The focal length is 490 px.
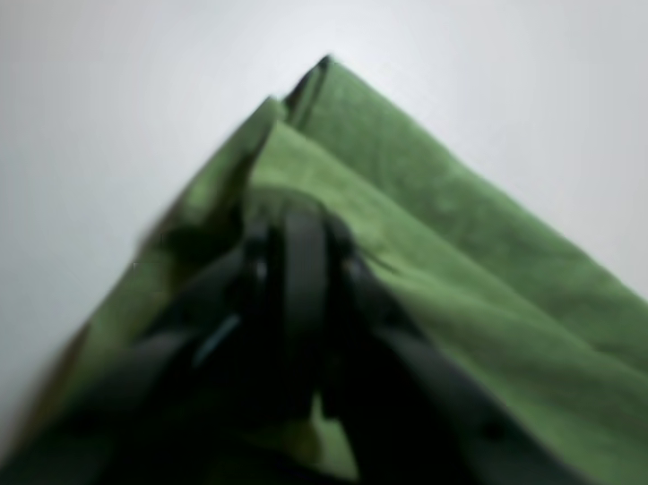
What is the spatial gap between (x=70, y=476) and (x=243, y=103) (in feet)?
0.442

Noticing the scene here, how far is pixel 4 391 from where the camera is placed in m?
0.125

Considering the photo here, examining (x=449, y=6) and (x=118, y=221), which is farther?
(x=449, y=6)

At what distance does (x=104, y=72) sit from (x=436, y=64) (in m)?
0.123

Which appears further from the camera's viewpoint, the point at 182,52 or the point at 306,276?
the point at 182,52

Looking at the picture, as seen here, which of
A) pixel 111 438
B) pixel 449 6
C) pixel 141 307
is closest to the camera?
pixel 111 438

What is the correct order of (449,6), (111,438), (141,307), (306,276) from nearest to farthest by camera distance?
(111,438) → (306,276) → (141,307) → (449,6)

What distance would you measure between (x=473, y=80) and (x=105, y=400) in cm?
18.7

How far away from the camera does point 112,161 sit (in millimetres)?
145

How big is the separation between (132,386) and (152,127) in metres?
0.105

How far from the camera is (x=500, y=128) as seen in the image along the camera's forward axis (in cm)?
20.6

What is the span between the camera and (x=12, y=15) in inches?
5.51

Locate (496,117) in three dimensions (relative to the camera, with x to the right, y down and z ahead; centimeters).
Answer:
(6.9, -5.0, 20.6)

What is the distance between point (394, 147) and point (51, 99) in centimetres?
11.4

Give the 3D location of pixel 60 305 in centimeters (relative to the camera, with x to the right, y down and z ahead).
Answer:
(-7.6, 1.8, 13.4)

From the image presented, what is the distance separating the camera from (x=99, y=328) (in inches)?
5.39

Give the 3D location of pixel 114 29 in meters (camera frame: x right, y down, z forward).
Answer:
(-0.066, -0.066, 0.152)

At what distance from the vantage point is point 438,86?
197 millimetres

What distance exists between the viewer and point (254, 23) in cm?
17.1

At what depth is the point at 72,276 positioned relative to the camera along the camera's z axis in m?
0.137

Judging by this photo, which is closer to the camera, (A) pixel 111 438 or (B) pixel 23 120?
(A) pixel 111 438

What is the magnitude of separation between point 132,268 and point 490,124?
0.149 m

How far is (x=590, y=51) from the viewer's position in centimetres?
23.3
